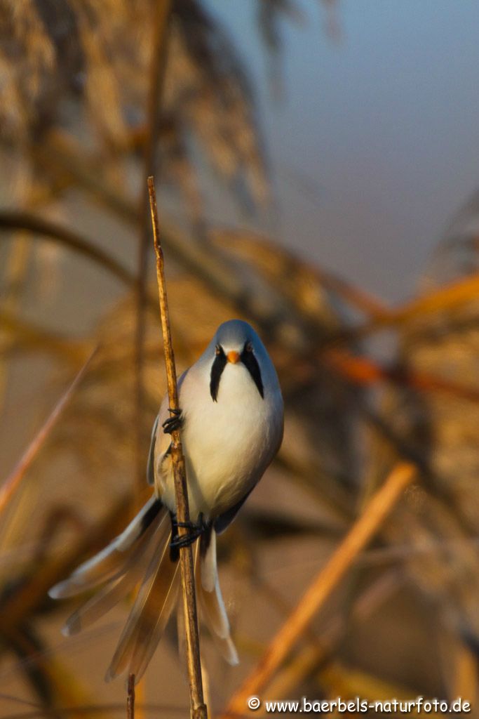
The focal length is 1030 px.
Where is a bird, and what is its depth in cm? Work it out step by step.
Location: (215, 498)
Edge pixels: (109, 679), (259, 336)
Span in the image = √((259 - 109)² + (679 - 336)²) = 374 px
True span ≈ 12.7 cm
Depth = focal length · true span / span in the image = 1030 · 12.7 / 374 = 35.0 cm
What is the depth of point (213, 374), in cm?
35.0
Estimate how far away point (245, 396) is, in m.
0.34
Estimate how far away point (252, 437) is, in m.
0.33
